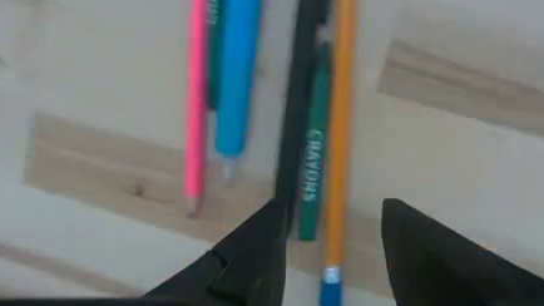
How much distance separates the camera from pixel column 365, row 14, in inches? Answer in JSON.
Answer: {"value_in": 6.5}
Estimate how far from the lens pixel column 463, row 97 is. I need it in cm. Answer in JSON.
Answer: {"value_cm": 16.6}
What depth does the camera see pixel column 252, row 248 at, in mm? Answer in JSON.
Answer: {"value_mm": 75}
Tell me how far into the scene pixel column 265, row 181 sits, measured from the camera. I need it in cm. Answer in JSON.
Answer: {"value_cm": 18.7}
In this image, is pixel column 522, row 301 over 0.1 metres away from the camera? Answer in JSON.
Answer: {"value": false}
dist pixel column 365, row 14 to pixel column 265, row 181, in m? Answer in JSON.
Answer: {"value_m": 0.084}
